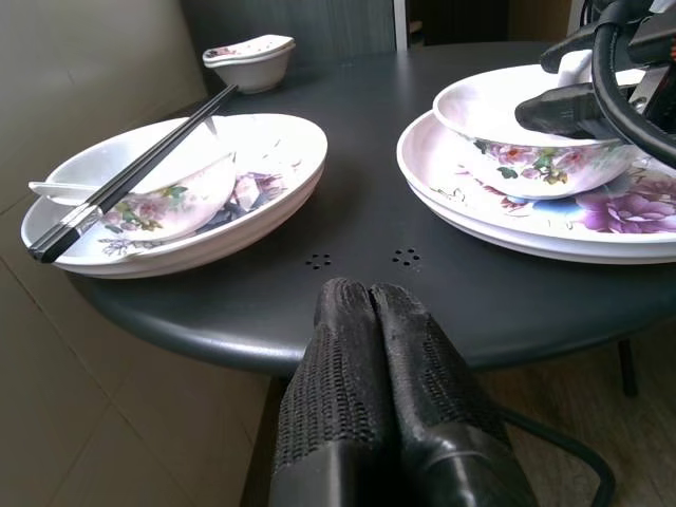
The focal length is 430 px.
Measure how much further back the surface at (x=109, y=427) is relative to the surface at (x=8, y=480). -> 118 mm.
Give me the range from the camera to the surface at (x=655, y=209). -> 230 mm.
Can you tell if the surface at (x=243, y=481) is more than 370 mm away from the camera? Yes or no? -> Yes.
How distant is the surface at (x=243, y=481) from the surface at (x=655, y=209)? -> 827 mm.
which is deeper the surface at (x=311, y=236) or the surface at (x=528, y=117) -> The surface at (x=311, y=236).
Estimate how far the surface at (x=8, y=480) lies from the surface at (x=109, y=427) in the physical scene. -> 120 mm.
